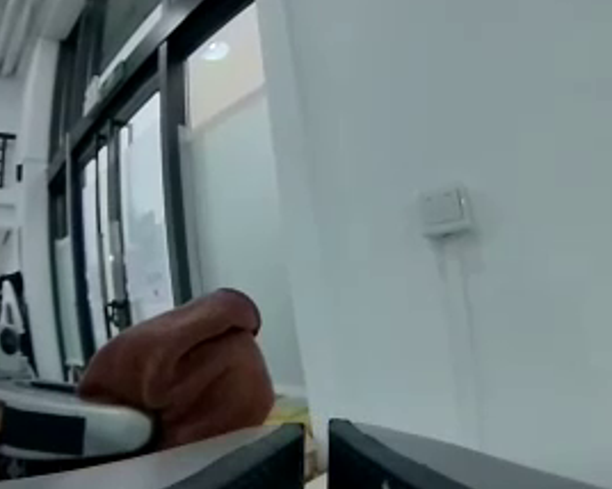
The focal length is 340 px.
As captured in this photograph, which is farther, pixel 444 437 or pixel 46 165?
pixel 46 165

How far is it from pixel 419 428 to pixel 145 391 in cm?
62.1

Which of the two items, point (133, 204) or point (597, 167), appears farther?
point (133, 204)

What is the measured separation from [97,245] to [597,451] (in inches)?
97.63

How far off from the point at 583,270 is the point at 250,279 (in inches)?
41.73

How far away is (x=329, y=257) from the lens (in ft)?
2.438

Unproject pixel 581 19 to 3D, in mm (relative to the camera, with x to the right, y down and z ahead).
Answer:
(462, -387, 430)

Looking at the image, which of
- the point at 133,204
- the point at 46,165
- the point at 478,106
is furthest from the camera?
the point at 46,165

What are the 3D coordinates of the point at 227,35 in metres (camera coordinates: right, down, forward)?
(-0.353, -0.935, 1.398)

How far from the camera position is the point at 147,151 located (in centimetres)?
173.6

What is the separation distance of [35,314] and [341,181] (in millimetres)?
3090

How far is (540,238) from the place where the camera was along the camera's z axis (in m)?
0.492

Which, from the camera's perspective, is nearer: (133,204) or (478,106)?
(478,106)

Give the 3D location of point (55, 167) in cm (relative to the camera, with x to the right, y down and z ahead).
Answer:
(-215.5, -67.2, 258.5)

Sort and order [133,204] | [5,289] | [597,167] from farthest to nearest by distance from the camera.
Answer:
[5,289] > [133,204] > [597,167]

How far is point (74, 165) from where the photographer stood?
2.364 metres

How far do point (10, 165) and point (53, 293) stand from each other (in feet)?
4.684

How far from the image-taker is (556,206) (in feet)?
1.563

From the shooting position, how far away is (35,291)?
2560 mm

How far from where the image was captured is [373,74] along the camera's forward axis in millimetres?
680

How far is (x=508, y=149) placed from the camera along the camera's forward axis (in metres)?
0.524

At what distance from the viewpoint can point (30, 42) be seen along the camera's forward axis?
2.750 meters

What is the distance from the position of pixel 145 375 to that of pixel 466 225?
1.752 feet
